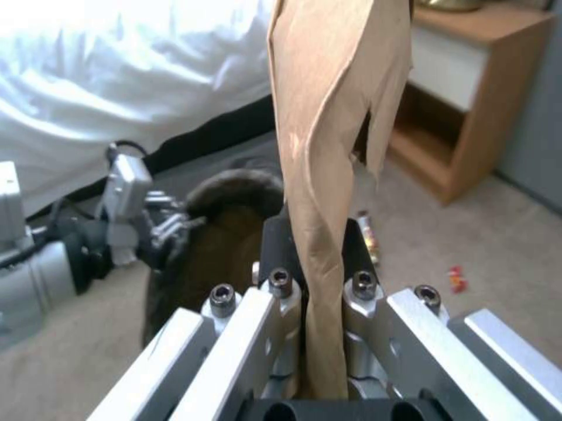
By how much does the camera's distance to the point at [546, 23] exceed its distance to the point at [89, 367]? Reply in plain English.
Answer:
Around 0.196 m deeper.
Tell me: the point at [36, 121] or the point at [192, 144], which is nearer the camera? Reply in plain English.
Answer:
It's the point at [36, 121].
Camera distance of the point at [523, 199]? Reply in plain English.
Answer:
Depth: 1.111 m.
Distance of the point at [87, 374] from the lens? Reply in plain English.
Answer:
Maybe 0.704 m.
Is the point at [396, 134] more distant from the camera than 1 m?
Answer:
yes
